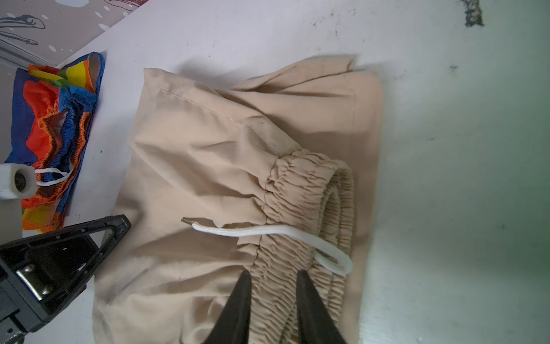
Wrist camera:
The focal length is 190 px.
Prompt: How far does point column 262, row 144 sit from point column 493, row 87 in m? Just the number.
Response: 0.166

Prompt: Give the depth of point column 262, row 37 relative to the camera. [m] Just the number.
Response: 0.224

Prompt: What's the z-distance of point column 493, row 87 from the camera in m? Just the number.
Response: 0.132

